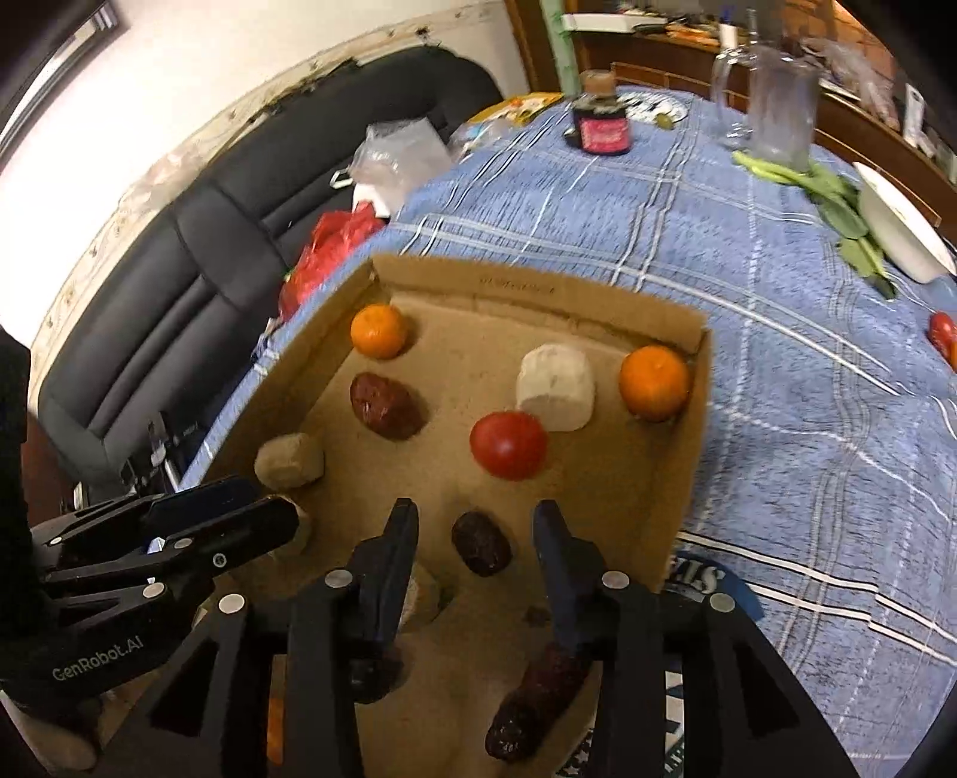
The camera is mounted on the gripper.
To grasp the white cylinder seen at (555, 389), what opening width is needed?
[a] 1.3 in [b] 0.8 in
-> a
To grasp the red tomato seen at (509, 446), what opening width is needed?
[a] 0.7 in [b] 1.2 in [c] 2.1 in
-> b
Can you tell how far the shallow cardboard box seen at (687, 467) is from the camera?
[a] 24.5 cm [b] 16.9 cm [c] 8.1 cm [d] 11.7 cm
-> d
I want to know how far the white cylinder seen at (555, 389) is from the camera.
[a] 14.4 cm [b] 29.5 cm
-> a
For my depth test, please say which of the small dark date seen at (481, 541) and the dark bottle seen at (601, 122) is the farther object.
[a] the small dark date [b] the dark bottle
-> b
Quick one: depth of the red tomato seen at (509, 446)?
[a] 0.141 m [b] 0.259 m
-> a
